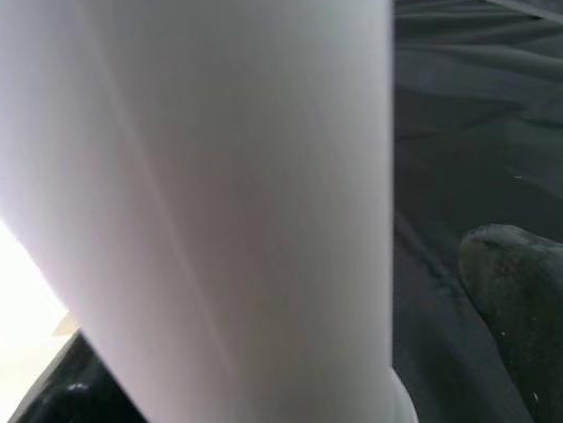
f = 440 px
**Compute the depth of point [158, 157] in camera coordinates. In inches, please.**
~1.7 in

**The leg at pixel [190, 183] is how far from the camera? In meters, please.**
~0.045 m

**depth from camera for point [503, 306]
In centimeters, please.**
~7.7 cm

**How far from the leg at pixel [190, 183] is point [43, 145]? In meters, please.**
~0.015 m

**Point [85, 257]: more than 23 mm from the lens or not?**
yes

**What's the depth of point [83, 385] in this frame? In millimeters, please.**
~61 mm

